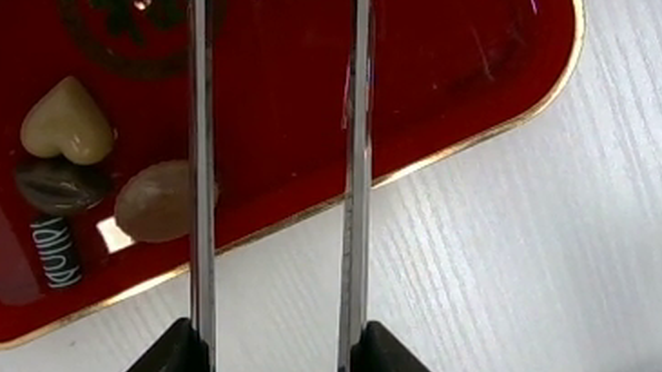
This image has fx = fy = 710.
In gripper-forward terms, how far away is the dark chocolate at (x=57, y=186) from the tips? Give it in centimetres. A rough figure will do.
about 9 centimeters
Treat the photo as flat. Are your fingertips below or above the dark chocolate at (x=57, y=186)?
below
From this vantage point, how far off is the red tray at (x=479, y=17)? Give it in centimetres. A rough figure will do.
about 22 centimeters
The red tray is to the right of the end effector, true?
yes
